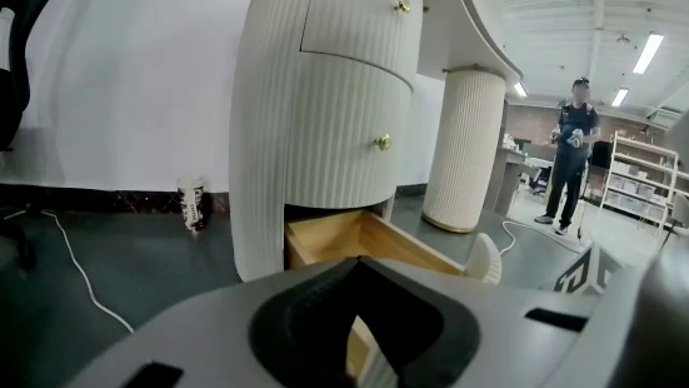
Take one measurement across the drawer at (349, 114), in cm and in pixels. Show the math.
Physical size ≈ 21.5 cm
Opposite edges: (338, 206), (356, 61)
Apparent size = √((356 − 338)² + (206 − 61)²) = 146 px
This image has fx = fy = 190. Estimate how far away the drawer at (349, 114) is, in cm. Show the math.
Distance = focal length × physical size ÷ apparent size = 190 × 21.5 ÷ 146 = 28.0 cm
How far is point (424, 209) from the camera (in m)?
0.877
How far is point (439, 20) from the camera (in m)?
0.423
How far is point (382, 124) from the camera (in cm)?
28.7
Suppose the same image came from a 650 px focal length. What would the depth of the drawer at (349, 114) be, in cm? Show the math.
Distance = focal length × physical size ÷ apparent size = 650 × 21.5 ÷ 146 = 95.7 cm
